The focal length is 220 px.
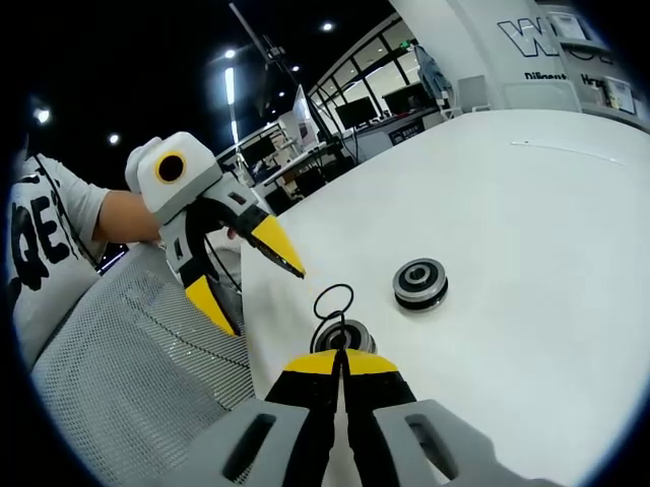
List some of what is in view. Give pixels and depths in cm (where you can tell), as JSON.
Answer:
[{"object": "wheel", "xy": [344, 333], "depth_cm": 14.2}, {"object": "thin black rubber ring", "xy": [334, 302]}]

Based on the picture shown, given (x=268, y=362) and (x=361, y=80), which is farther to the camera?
(x=361, y=80)

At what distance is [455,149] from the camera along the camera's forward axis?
0.40m

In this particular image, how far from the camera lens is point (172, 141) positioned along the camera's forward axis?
12.4 cm

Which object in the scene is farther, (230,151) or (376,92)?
(230,151)

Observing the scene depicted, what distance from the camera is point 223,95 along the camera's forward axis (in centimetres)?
277.0

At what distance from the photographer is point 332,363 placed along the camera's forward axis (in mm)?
91

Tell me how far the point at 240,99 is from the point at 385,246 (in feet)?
14.57

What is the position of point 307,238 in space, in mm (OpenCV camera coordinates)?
(-47, -18, 367)

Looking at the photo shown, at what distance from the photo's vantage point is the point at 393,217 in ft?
0.93

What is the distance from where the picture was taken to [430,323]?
13.5cm

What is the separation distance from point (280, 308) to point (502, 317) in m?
0.22

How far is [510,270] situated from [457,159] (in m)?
0.31

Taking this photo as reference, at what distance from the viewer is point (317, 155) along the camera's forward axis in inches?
28.90

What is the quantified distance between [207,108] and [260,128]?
1.64m

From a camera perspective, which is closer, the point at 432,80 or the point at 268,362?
the point at 268,362

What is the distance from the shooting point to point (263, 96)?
2.296ft

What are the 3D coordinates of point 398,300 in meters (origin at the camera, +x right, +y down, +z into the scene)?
(0.049, 0.039, 0.155)
